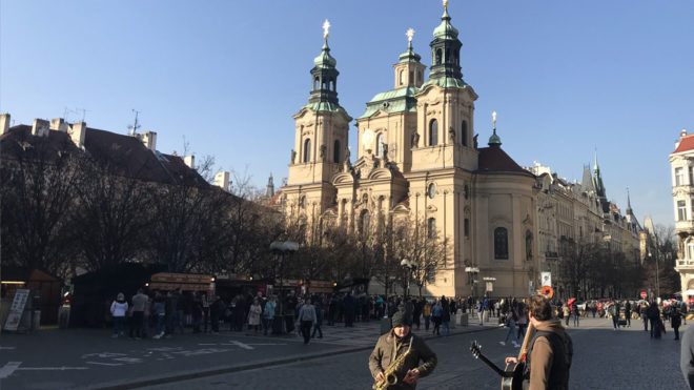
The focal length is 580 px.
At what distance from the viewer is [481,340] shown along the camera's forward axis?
25375 mm

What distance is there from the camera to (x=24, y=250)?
101ft

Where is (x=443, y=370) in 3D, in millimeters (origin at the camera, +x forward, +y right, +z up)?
(14664, 2443, -4460)

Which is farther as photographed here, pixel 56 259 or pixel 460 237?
pixel 460 237

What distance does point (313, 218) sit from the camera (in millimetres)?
60188

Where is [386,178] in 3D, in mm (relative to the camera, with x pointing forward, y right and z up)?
(67375, 4601, 1963)

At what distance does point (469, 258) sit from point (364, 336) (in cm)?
4024

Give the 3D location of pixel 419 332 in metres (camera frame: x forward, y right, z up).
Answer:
(28.42, 3.55, -6.78)

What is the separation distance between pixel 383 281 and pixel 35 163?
31938 mm

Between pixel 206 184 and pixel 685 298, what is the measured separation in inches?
1961

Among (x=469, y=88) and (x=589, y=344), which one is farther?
(x=469, y=88)

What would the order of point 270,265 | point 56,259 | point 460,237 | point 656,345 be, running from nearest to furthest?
point 656,345, point 56,259, point 270,265, point 460,237

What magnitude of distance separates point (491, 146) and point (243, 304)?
5296 centimetres

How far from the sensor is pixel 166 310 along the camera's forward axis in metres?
22.2

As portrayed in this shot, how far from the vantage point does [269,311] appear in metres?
24.3

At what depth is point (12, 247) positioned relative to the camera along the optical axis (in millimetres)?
30391

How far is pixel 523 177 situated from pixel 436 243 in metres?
13.6

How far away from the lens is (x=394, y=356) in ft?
19.3

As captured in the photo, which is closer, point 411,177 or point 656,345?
point 656,345

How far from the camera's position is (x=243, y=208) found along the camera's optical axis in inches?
1575

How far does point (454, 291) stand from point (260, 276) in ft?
73.9

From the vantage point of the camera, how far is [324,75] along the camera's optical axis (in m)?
76.6

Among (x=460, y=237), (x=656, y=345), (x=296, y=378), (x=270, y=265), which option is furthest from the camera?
(x=460, y=237)
